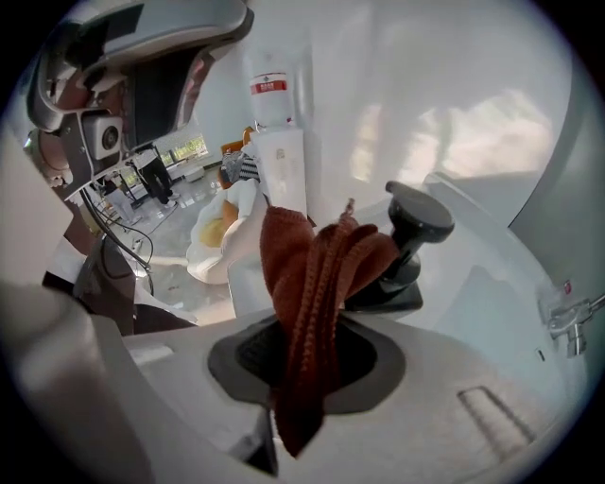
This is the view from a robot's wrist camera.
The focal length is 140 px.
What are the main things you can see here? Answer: There is a reddish-brown cloth, a black object with a round top, a metal tap, a white chair with a yellow cushion, and a white stand with a red-labelled container on top.
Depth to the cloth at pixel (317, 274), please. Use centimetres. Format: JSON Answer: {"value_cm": 8.8}
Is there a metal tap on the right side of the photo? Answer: Yes, there is.
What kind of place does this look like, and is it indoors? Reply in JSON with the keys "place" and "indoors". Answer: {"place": "a room with white walls and a basin with a tap", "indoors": true}
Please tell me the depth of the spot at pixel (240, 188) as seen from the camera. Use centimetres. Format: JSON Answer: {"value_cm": 112.2}
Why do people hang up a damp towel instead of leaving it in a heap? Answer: Hanging it lets air reach more of the fabric, so it dries faster and is less likely to smell musty.
